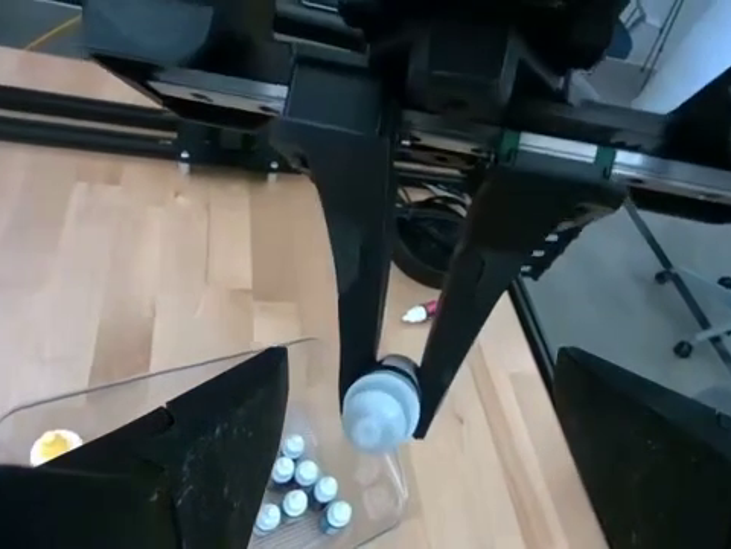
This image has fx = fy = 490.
> What's the z-distance of the surface at (453, 151) from the camera?
Depth: 14.2 centimetres.
> Which one is more distant from the lens: the surface at (17, 81) or the surface at (427, 458)?
Probably the surface at (17, 81).
> Quick one: depth of the surface at (663, 421)?
Its depth is about 6.8 centimetres.
